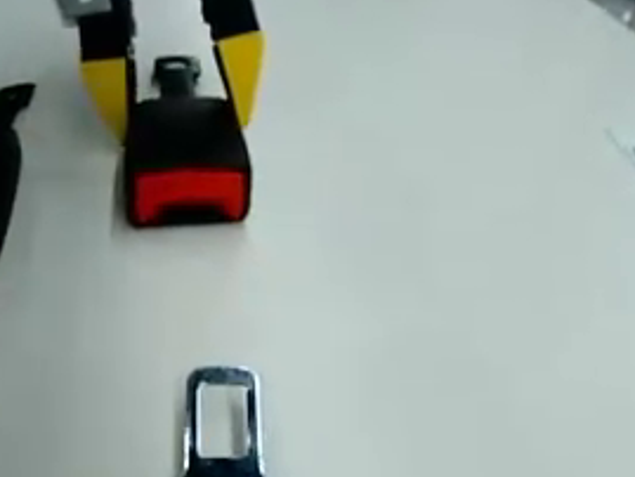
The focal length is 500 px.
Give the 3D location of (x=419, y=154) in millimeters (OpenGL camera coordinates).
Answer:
(56, 47, -271)

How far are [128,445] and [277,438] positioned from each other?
0.046 metres

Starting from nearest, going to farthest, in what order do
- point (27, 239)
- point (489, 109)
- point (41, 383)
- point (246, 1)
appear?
point (41, 383) < point (27, 239) < point (246, 1) < point (489, 109)

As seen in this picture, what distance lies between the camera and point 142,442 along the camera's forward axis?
135mm

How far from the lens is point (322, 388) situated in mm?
160

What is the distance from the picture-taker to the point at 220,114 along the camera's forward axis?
0.705 feet

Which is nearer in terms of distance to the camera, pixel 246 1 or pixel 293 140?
pixel 246 1

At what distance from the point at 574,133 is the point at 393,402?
30.2 cm

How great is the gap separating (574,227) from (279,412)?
20.5cm

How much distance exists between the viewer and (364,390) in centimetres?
16.3

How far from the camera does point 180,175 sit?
0.182 meters

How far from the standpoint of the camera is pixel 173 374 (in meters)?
0.153

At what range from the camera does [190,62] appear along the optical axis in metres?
0.289

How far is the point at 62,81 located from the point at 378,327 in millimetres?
245

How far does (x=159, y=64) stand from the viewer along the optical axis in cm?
28.2

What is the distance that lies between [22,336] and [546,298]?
0.220 meters

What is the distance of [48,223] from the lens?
0.191m

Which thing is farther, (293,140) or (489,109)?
(489,109)

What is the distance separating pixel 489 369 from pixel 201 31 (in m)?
0.303

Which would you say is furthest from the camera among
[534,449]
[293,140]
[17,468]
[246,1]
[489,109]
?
[489,109]

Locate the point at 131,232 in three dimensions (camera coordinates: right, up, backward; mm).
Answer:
(-75, 4, -194)

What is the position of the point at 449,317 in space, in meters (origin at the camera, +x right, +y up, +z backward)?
(0.053, -0.029, -0.194)

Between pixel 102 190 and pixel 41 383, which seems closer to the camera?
pixel 41 383
